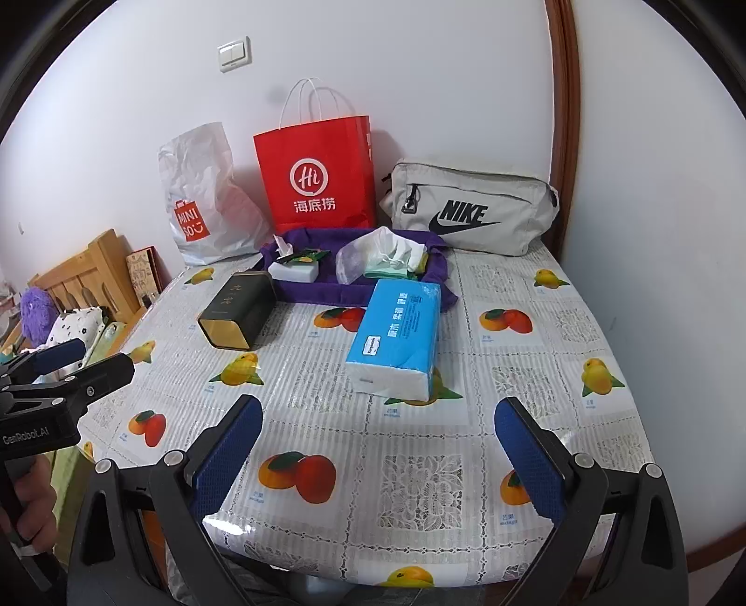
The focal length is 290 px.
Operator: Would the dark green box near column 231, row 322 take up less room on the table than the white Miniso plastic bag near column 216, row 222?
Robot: Yes
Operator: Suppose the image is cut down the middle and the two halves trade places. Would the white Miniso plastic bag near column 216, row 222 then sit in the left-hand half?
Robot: No
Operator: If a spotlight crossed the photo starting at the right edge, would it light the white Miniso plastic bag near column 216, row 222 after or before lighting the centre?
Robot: After
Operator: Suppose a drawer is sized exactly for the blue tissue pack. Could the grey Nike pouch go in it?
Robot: No
